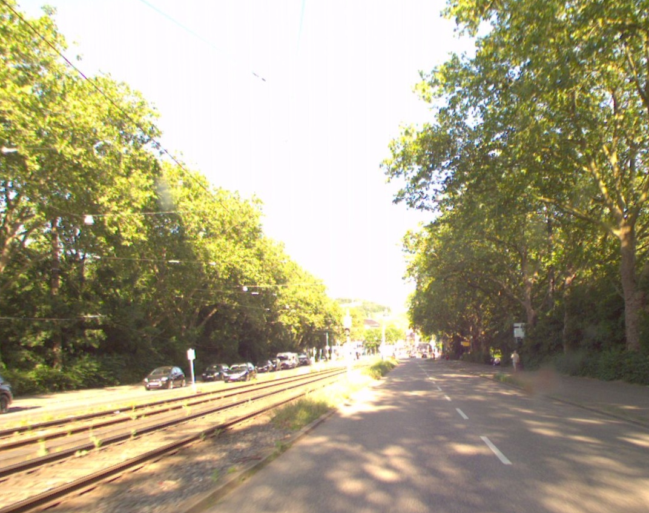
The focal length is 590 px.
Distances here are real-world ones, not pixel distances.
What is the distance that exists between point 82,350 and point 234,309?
25.8 meters

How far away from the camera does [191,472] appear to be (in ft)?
25.6

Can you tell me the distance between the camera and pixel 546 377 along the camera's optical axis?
3275cm

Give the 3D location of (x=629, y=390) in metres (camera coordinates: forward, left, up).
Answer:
(20.39, -11.51, -4.90)

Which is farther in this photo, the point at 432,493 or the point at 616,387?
the point at 616,387

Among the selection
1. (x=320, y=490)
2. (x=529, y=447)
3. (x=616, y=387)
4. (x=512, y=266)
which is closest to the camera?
(x=320, y=490)

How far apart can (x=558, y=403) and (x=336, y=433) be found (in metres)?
9.82

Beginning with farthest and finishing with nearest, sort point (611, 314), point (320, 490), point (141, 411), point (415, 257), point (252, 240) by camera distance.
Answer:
point (252, 240), point (415, 257), point (611, 314), point (141, 411), point (320, 490)

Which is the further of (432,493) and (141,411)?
(141,411)

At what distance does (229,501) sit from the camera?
6.14 metres

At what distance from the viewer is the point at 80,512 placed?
5.99m

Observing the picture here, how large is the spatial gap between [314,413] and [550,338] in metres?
28.1

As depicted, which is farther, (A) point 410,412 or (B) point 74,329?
(B) point 74,329

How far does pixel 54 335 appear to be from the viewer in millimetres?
38755

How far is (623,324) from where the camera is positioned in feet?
85.0

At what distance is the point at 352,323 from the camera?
26.2m

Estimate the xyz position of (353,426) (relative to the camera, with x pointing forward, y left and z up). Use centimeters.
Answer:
(1287, -67, -378)

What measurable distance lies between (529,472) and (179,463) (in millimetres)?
5119

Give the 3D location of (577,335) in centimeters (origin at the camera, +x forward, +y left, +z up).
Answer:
(3296, -1506, -449)

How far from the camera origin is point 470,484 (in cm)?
656

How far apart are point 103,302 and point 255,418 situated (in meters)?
30.4

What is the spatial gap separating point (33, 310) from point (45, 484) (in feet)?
106

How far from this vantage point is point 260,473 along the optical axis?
7.74 metres
